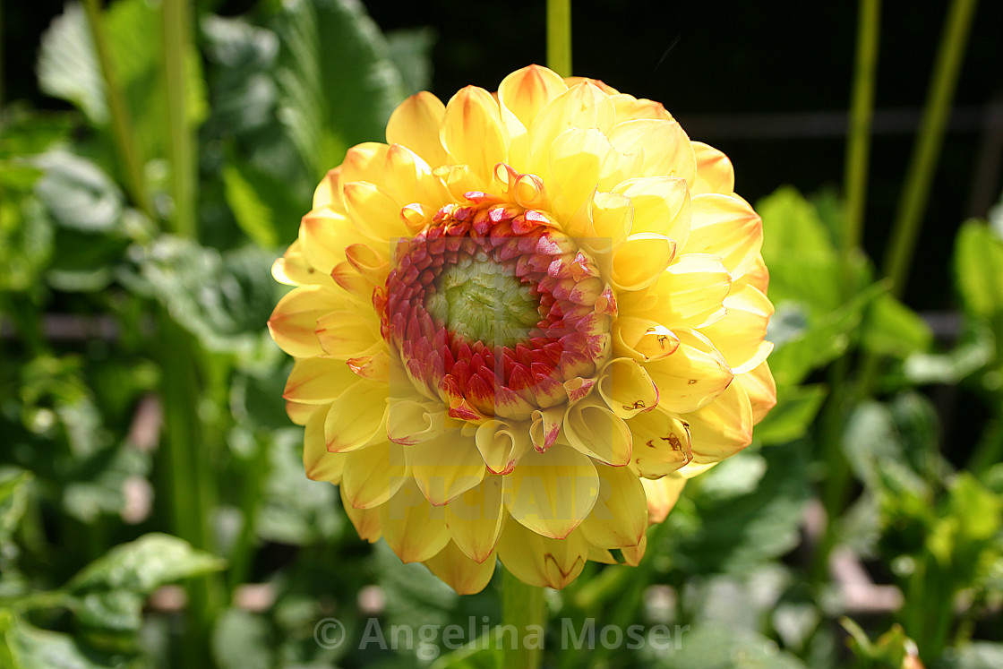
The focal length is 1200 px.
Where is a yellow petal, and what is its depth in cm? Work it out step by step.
Pixel: (688, 291)
Endpoints: (625, 304), (727, 272)
Span in the image = sqrt((727 - 625)^2 + (304 - 272)^2) = 107 px
Physical span ≈ 2.1 cm
Distance from the camera = focal length * physical span / span in the image = 1200 * 2.1 / 107 = 23.6 cm
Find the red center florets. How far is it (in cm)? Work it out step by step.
Pixel: (493, 363)
Endpoints: (395, 261), (600, 363)
Span in the image = sqrt((600 - 395)^2 + (363 - 261)^2) = 229 px
Physical span ≈ 4.6 cm
Distance from the camera = focal length * physical span / span in the image = 1200 * 4.6 / 229 = 24.1 cm
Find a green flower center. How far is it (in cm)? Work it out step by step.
Pixel: (484, 302)
Endpoints: (435, 286), (539, 321)
Span in the image = sqrt((539 - 435)^2 + (321 - 286)^2) = 110 px
Physical span ≈ 2.2 cm
Distance from the camera = focal length * physical span / span in the image = 1200 * 2.2 / 110 = 24.0 cm
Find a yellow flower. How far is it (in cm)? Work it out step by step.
Pixel: (526, 327)
Endpoints: (390, 544), (658, 107)
Span in the image = sqrt((658 - 390)^2 + (544 - 107)^2) = 513 px
Physical span ≈ 10.3 cm
Distance from the camera = focal length * physical span / span in the image = 1200 * 10.3 / 513 = 24.1 cm
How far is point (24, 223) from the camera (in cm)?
40.4
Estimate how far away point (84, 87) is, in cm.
42.6
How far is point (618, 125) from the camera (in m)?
0.241
